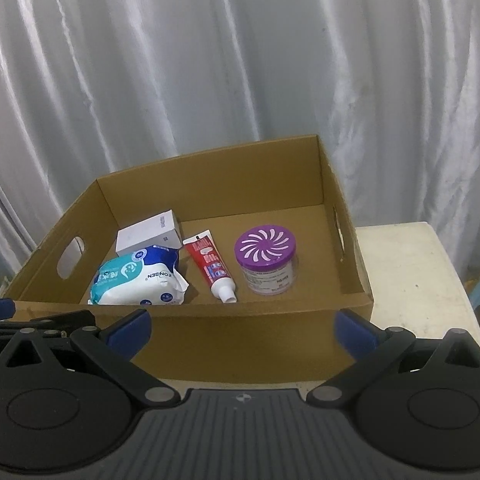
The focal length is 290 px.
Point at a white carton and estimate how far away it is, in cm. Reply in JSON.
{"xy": [148, 234], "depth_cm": 36.9}
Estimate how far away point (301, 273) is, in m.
0.295
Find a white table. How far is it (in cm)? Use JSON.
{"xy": [411, 272], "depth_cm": 26.8}
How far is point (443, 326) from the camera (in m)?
0.212
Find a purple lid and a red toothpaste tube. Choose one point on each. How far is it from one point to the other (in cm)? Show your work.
Purple lid: pixel (267, 259), depth ≈ 25.2 cm
Red toothpaste tube: pixel (211, 265), depth ≈ 29.6 cm
Offset in the image plane ≈ 5.5 cm
Depth offset = 29.6 − 25.2 = 4.4 cm
Distance = √(offset in the image plane² + depth offset²) = √(5.5² + 4.4²) = 7.0 cm
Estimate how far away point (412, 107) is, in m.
0.418
